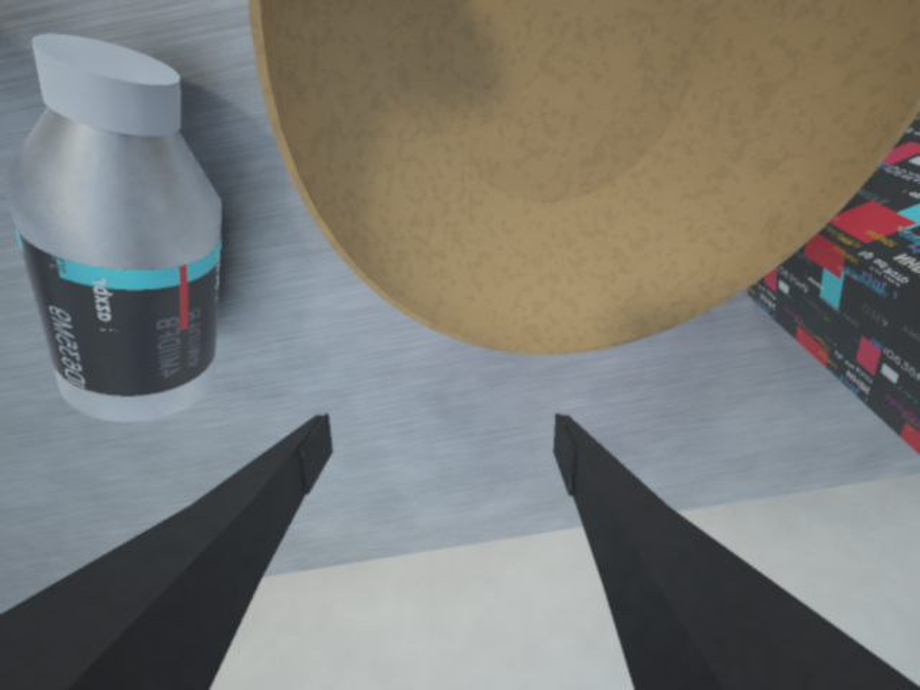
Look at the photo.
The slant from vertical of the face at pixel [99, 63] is 0°.
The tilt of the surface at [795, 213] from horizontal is 76°.
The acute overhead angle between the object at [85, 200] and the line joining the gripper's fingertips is 68°.
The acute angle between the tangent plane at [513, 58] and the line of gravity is 90°.
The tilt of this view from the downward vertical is 41°.
